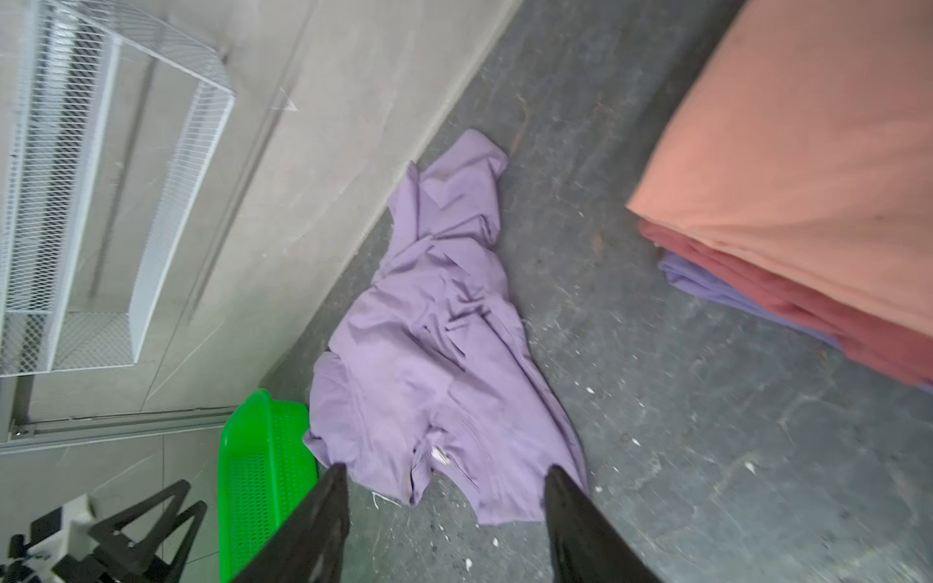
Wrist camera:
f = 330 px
Q1. How far ahead along the tool axis is the cloth seen at 432,395 from the TCP in inches? Round it. Format: JSON
A1. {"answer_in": 12}

Q2. Tell me which way, left or right, the TCP should go for the cloth seen at 432,395. Format: JSON
A2. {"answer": "left"}

